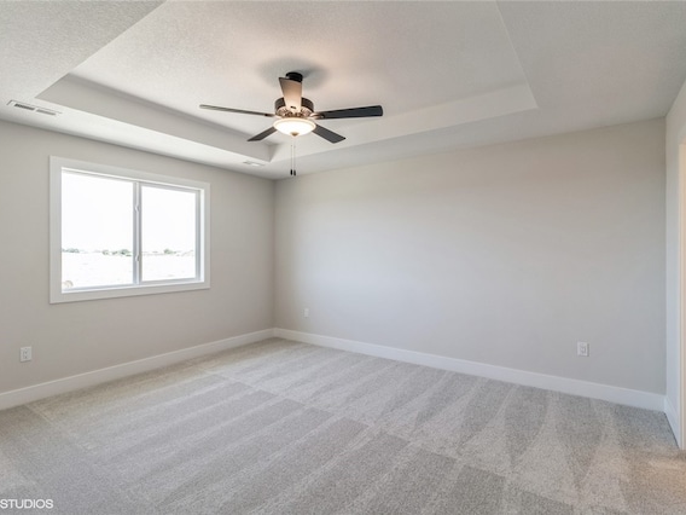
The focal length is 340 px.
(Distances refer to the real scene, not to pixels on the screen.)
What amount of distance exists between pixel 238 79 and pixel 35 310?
2843mm

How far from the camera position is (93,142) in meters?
3.54

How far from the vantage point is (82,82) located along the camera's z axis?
2734 millimetres

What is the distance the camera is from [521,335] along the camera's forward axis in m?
3.57

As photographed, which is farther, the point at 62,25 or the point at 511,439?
the point at 511,439

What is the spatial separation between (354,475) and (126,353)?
3.06m

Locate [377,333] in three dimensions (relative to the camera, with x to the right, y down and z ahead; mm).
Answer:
(451, 998, 4545)

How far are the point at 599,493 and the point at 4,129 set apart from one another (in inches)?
203

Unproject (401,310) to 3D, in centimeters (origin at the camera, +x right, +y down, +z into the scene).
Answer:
(74, 66, 435)

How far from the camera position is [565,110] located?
281cm

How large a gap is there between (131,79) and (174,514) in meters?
2.99

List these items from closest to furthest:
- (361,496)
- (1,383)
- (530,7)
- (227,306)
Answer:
(530,7) → (361,496) → (1,383) → (227,306)

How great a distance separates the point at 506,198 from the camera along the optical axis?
3641 mm

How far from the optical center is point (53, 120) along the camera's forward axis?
2.99m

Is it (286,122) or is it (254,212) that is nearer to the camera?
(286,122)

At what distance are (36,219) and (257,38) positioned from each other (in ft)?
8.98

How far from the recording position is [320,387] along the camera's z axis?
345 cm

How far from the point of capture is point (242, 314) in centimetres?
510

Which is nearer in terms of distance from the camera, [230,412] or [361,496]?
[361,496]

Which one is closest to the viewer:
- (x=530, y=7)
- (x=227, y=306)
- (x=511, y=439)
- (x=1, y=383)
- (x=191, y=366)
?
(x=530, y=7)

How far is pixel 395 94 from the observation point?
300 centimetres

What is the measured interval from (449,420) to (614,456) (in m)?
1.06

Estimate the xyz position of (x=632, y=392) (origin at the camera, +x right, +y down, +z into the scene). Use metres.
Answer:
(2.55, 1.19, 3.05)
